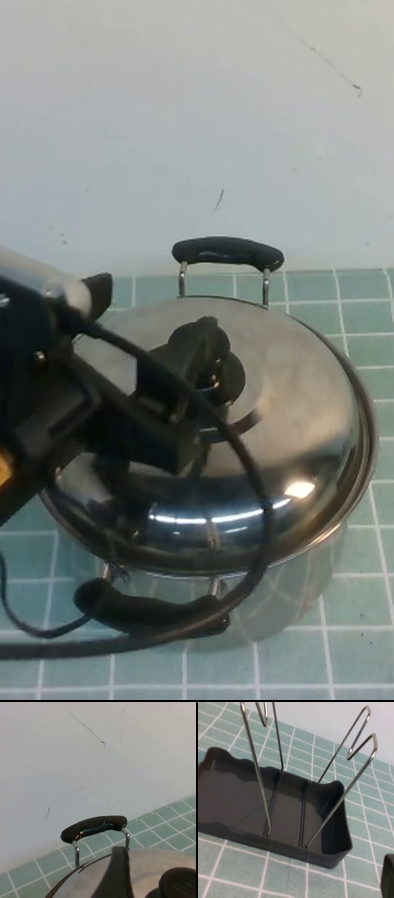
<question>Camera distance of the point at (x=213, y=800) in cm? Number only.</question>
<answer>32.8</answer>
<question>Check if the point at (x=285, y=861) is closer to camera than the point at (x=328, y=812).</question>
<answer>yes</answer>
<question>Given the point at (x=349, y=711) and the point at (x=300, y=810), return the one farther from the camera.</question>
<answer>point at (x=349, y=711)</answer>
